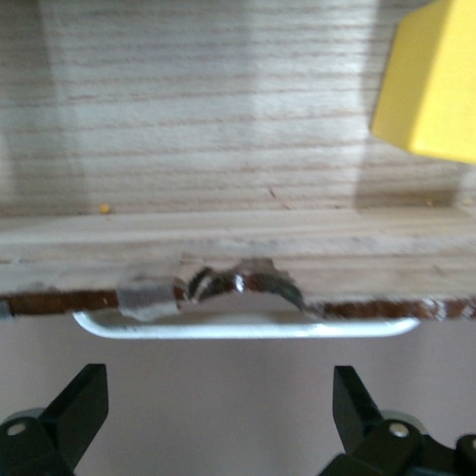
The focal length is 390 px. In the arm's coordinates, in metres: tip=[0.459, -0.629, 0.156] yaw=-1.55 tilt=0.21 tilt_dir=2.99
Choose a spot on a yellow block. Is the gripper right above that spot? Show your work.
Yellow block: pixel (469, 94)
Going straight down, the gripper lands at: (228, 330)
Gap right in the picture ~ 0.084 m
Gap up in the picture ~ 0.115 m
Picture right, in the arm's axes = (cos(yaw), sin(yaw)) = (cos(-1.55), sin(-1.55)) = (0.021, -1.000)
Picture up, in the arm's axes = (-sin(yaw), cos(yaw)) = (1.000, 0.021)
Move = gap right * picture right + gap up * picture up = 0.084 * (0.021, -1.000) + 0.115 * (1.000, 0.021) = (0.117, -0.082) m
New position = tip + move = (0.459, -0.629) + (0.117, -0.082) = (0.576, -0.711) m
Length of the move = sqrt(0.117**2 + (-0.082)**2) = 0.143 m
Lined up (within 0.02 m)? 0.143 >= 0.02, so no
